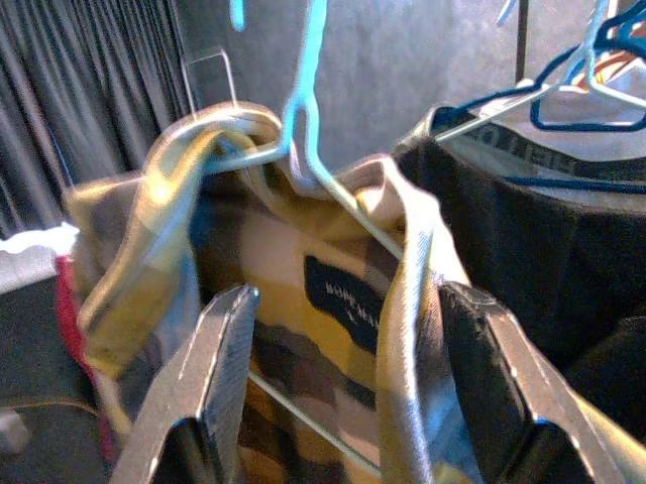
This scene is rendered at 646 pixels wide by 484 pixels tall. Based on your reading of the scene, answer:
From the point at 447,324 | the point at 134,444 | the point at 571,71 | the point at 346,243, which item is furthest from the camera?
the point at 571,71

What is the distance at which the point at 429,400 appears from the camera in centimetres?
10.0

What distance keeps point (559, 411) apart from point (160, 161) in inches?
5.40

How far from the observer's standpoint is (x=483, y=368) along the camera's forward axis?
0.081m

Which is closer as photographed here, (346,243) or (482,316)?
(482,316)

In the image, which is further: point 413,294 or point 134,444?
point 413,294

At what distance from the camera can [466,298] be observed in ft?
0.303

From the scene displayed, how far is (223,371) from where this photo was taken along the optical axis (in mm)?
76

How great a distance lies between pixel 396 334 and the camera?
99 millimetres

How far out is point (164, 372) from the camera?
2.90 inches

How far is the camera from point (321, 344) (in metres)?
0.184

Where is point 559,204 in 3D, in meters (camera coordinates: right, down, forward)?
(0.153, -0.027, 0.276)

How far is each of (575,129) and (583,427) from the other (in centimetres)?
34.7

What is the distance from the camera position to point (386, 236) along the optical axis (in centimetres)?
12.9

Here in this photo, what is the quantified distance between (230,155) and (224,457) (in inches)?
4.20

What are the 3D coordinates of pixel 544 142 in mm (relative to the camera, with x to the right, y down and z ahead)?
(186, -89, 358)

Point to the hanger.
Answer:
(314, 137)

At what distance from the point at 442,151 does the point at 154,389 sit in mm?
331
